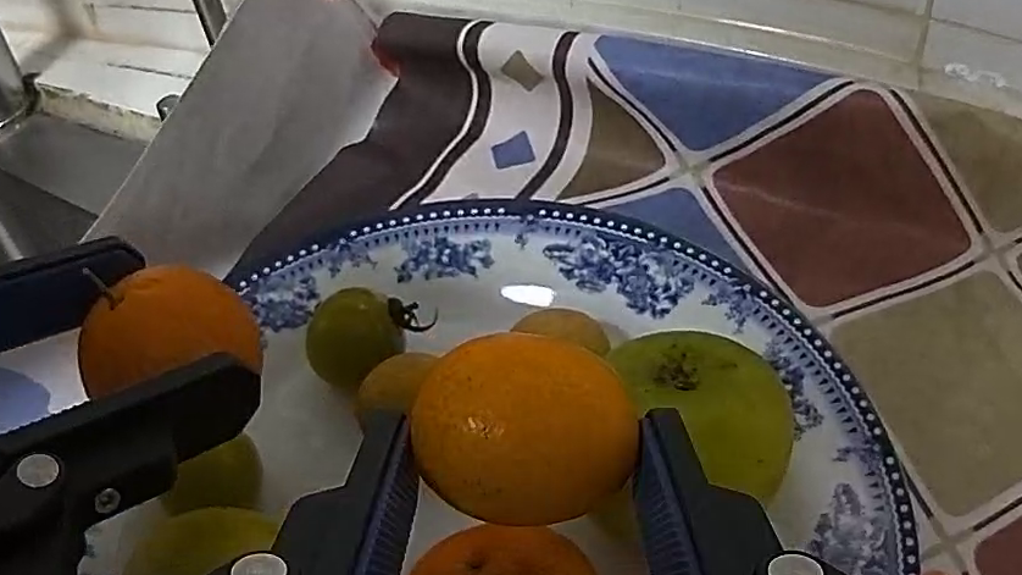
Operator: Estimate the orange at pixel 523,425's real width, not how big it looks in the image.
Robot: That'd be about 4cm.
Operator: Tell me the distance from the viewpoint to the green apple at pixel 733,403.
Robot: It's roughly 14cm from the lens.
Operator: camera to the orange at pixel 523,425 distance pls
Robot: Roughly 11cm.
